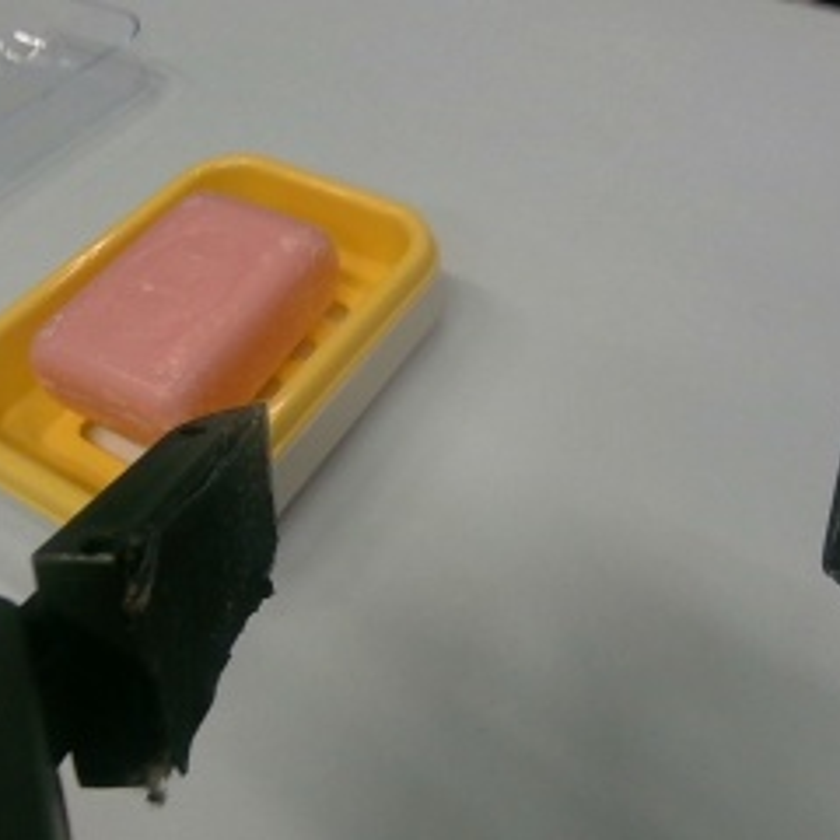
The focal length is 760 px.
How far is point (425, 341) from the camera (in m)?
0.248
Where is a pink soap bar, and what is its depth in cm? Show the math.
Pixel: (162, 344)
Edge pixels: (89, 416), (295, 221)
Apparent span = sqrt((295 - 89)**2 + (416 - 221)**2) = 284 px
Real span ~ 7.7 cm
Depth = focal length * real span / apparent span = 760 * 7.7 / 284 = 20.6 cm
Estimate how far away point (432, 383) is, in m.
0.237
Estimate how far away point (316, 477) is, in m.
0.216
